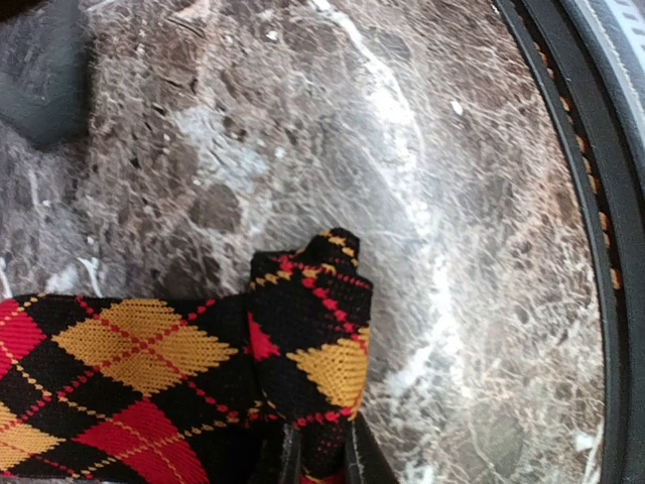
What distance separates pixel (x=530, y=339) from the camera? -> ~0.101 metres.
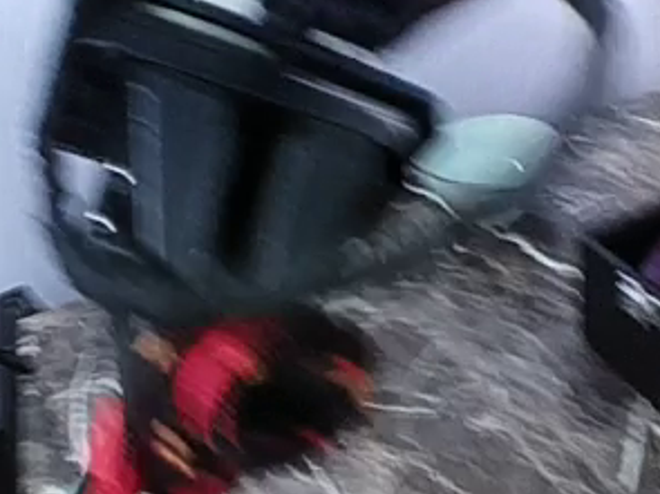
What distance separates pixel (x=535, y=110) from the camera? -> ~0.730 metres.
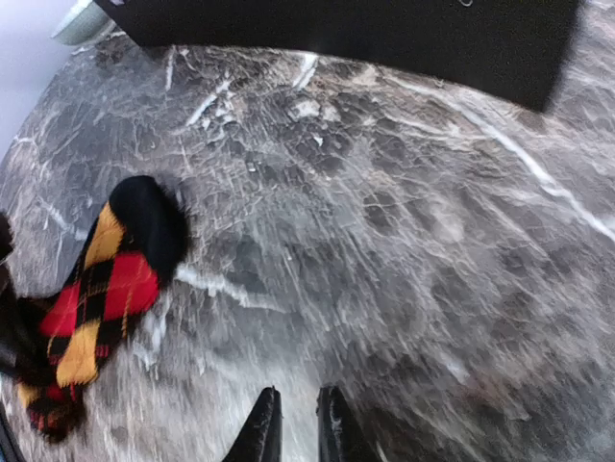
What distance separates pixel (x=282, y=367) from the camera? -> ~0.122 metres.
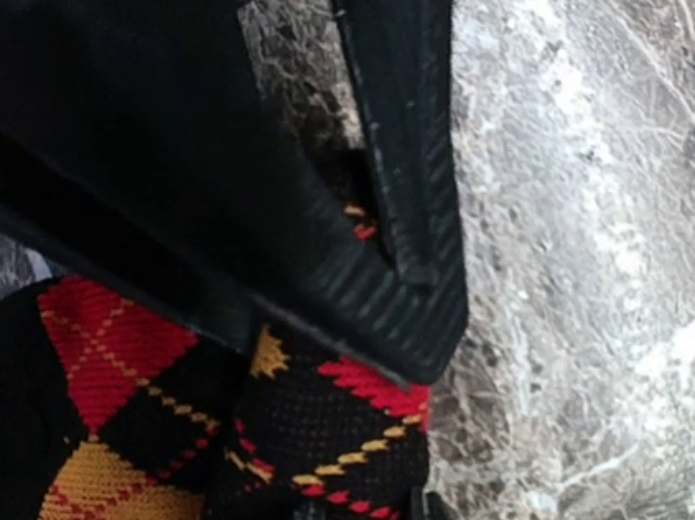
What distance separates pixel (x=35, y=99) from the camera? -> ~0.038 metres.
